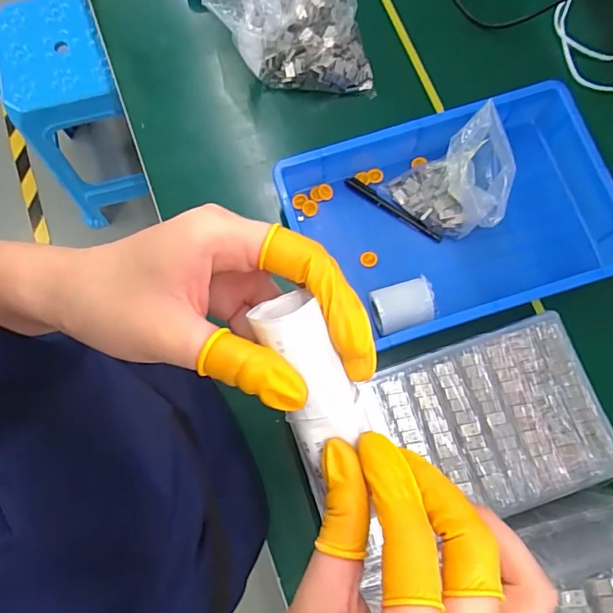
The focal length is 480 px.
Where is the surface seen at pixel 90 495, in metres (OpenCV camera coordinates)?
(-0.110, 0.096, 0.245)

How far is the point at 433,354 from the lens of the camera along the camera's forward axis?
1.624 feet

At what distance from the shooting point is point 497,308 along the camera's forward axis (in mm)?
521

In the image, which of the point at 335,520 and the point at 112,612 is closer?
the point at 335,520

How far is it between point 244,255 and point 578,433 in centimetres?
42.6

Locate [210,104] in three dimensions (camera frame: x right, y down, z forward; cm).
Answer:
(-13.5, -28.4, 68.0)

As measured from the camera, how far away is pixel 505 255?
59.2 centimetres

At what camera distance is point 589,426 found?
1.536 ft

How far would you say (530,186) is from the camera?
60.6cm

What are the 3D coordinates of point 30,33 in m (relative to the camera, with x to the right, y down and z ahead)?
(-0.599, -0.594, 1.049)

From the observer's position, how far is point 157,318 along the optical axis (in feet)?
0.596

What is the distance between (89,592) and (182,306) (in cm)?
14.6

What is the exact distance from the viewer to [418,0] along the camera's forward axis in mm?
723

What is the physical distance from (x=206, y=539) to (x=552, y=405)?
344 millimetres

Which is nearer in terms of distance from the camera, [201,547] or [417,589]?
[417,589]

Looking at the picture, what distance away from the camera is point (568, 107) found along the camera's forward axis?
1.868ft

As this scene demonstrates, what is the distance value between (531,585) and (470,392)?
33.4 cm

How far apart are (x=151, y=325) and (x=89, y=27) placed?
1144 mm

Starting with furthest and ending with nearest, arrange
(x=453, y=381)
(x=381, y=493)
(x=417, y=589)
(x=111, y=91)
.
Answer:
(x=111, y=91) > (x=453, y=381) > (x=381, y=493) > (x=417, y=589)

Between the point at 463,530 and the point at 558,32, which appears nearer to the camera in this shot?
the point at 463,530

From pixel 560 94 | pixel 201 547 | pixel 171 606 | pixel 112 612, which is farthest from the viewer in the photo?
pixel 560 94

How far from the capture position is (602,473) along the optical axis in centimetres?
45.9

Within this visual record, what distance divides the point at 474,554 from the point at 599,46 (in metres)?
0.730
